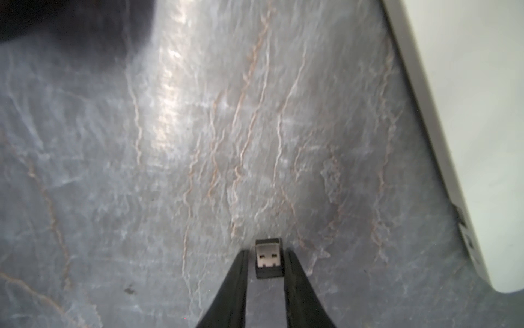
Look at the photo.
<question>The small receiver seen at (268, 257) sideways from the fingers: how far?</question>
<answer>right: 0.2 centimetres</answer>
